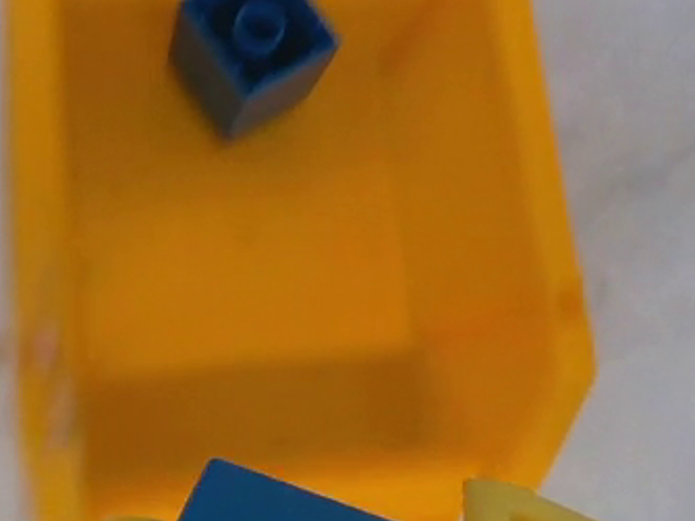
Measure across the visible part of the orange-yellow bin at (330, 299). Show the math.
Real span ≈ 11.8 cm
Edge pixels: (14, 165), (555, 150)
Span in pixels = √((555 - 14)² + (165 - 150)²) = 541 px
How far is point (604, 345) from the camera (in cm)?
26.5
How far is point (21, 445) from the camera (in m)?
0.15
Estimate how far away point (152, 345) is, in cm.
23.0
